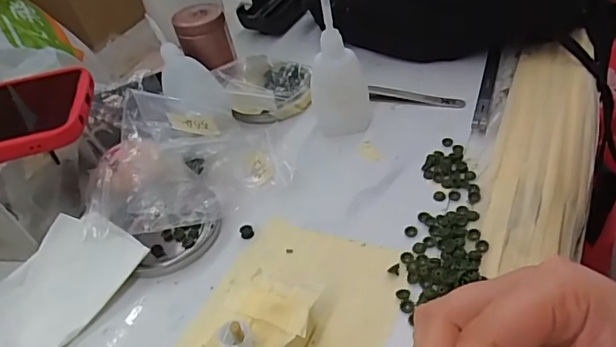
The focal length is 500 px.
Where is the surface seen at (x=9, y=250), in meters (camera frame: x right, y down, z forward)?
(-0.198, 0.053, 0.353)

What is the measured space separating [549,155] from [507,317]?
8.00 inches

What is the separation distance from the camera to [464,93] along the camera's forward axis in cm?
40.5

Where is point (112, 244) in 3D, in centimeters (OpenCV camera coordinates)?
(-12.2, 4.5, 32.6)

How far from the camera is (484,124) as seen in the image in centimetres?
36.5

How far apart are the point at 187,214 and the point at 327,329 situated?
0.441 ft

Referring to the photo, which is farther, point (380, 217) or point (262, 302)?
point (380, 217)

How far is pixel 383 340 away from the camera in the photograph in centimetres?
26.2

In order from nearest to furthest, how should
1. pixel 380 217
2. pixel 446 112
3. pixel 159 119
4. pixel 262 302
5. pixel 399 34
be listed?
1. pixel 262 302
2. pixel 380 217
3. pixel 159 119
4. pixel 446 112
5. pixel 399 34

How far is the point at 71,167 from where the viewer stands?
374 millimetres

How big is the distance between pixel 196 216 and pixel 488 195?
199 millimetres

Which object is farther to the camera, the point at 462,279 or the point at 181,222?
the point at 181,222

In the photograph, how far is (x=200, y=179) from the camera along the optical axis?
1.237 ft

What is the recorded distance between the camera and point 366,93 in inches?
16.53

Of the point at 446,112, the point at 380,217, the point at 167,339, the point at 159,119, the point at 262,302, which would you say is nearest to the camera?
the point at 262,302

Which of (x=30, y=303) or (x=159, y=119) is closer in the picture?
(x=30, y=303)

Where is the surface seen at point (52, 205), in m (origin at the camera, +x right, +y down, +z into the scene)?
(-0.171, 0.022, 0.354)

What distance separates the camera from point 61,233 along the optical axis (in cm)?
33.7

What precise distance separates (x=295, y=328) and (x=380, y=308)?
5.9 centimetres

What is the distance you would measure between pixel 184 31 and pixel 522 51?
29.7 centimetres

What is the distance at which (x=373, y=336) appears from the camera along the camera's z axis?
26.5 centimetres

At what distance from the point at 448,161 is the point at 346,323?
143 mm

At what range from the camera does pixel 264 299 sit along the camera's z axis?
258mm
